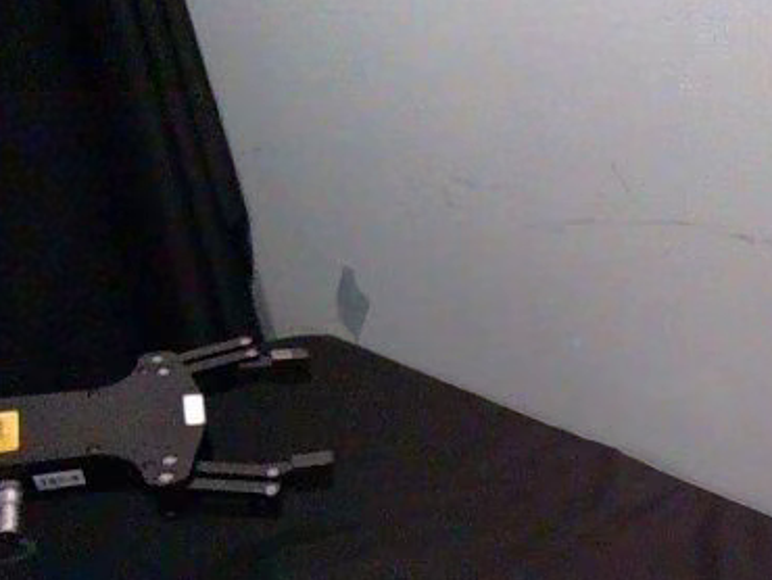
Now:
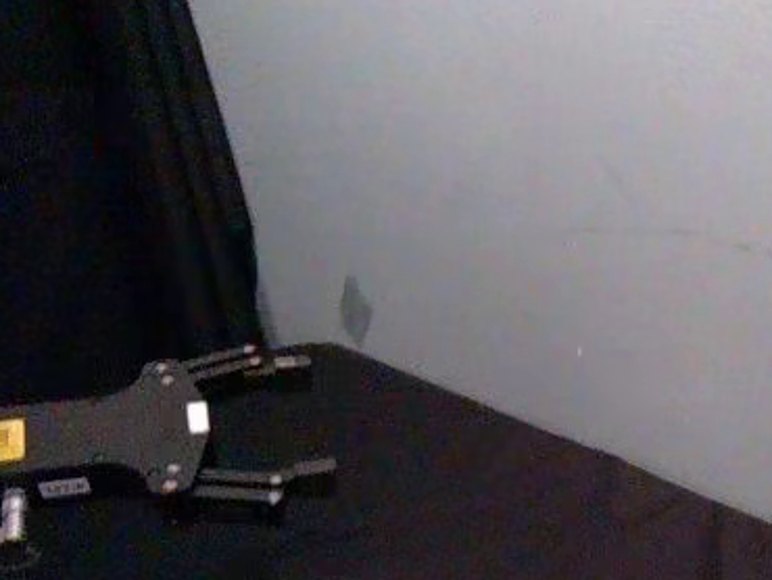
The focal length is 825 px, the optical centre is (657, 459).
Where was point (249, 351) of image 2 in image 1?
[245, 343]
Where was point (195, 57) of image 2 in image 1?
[189, 47]
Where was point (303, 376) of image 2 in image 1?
[300, 368]
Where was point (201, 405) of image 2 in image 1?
[197, 397]
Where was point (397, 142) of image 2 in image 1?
[394, 133]
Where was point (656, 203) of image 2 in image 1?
[654, 194]
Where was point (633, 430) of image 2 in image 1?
[631, 423]
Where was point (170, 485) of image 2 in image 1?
[166, 477]
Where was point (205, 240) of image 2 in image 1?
[200, 232]
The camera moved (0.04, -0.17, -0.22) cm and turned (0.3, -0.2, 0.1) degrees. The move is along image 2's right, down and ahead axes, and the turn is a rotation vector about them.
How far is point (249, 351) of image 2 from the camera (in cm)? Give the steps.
In image 1: (245, 343)
Lens distortion: small
Corrected for the turn = (245, 343) rotated by (-0.3, 0.2, -0.1) degrees = (249, 348)
Shift in y = 348 - 351 = -3 px, too small to triangulate
Depth ~ 42.9 cm
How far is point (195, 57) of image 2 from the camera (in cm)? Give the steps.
In image 1: (189, 47)
Lens distortion: small
Corrected for the turn = (189, 47) rotated by (-0.3, 0.2, -0.1) degrees = (193, 54)
Shift in y = 54 - 57 = -3 px, too small to triangulate
Depth ~ 84.7 cm
